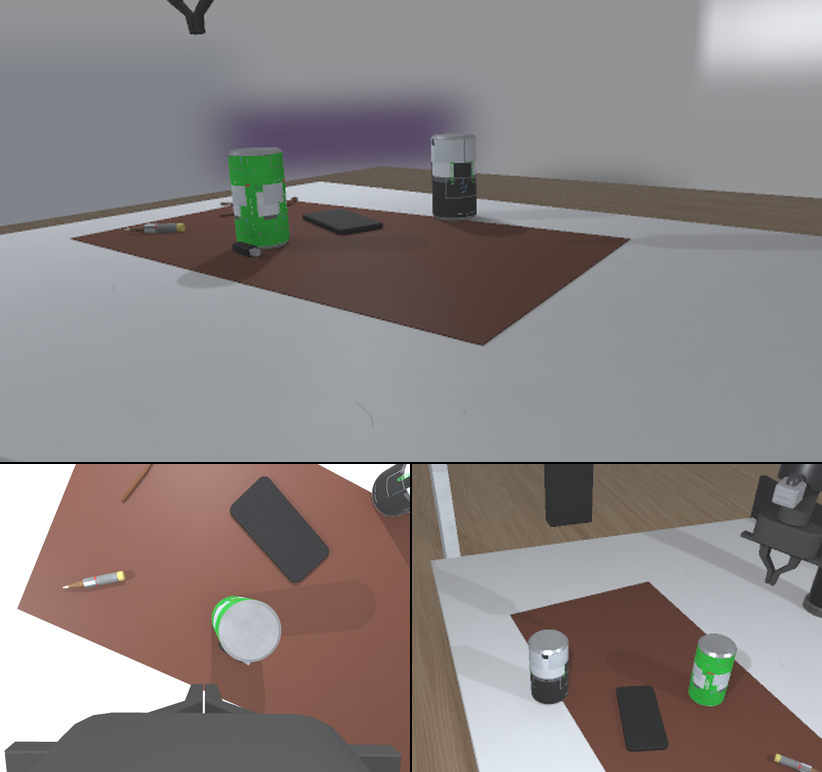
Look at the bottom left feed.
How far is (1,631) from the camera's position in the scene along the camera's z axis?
0.398 metres

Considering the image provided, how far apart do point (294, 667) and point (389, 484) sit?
0.273m

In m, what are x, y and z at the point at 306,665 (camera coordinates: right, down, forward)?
(0.153, 0.073, 0.421)

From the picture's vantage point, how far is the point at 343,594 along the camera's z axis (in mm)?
411

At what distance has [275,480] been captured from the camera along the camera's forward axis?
0.389 meters

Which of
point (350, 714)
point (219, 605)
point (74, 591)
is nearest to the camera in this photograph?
point (219, 605)

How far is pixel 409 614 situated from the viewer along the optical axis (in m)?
0.418

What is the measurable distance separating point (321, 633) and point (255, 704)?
146 millimetres

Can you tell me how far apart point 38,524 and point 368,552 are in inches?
18.41

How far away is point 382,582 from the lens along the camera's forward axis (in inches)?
16.18

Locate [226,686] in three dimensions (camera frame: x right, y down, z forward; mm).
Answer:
(33, 103, 419)

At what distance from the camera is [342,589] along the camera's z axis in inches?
16.13

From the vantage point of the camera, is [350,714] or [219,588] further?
[350,714]

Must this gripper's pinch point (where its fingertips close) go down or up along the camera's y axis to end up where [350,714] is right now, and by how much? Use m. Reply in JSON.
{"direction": "down", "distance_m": 0.108}

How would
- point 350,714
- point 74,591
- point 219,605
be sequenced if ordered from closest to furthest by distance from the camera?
point 219,605
point 74,591
point 350,714

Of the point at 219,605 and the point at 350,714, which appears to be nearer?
the point at 219,605

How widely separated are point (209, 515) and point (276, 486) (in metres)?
0.102

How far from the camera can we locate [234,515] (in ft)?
1.260

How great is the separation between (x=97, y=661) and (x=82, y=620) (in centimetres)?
6.4

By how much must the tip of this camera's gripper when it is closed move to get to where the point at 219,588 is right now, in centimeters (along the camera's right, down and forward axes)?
(2.2, -8.3, 25.4)

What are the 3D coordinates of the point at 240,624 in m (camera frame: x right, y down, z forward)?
(0.036, 0.007, 0.286)

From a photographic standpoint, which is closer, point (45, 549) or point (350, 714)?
point (45, 549)

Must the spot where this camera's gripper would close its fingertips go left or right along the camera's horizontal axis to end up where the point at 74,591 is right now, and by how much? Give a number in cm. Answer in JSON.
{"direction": "left", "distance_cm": 18.3}

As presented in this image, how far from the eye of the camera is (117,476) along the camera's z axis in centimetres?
38.0

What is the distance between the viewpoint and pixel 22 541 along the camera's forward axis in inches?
15.18

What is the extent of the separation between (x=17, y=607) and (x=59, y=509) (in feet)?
0.490

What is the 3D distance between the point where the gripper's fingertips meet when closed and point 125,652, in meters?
0.283
